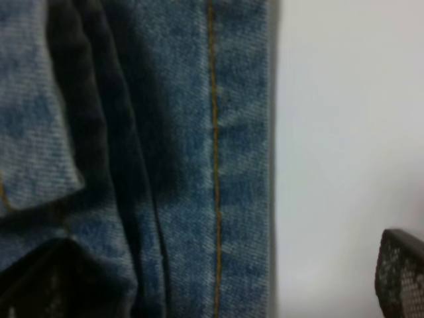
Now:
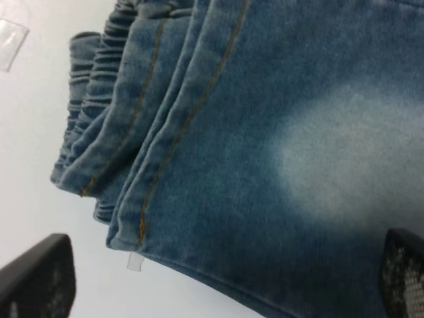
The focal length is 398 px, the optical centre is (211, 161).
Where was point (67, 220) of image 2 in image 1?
out of view
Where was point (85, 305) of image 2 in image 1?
out of view
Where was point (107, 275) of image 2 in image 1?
out of view
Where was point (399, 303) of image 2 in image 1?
on the gripper
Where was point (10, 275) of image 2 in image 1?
on the gripper
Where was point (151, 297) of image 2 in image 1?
out of view
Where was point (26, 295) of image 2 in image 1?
on the gripper
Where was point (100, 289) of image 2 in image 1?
out of view
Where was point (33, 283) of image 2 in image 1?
on the gripper
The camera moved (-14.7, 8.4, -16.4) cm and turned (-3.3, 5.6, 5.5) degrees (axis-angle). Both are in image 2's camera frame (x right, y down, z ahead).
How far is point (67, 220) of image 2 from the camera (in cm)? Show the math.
In image 1: out of view, so can't triangulate
Depth by eye: about 26.2 cm
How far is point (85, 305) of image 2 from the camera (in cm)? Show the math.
In image 1: out of view, so can't triangulate
Depth by eye: about 27.7 cm
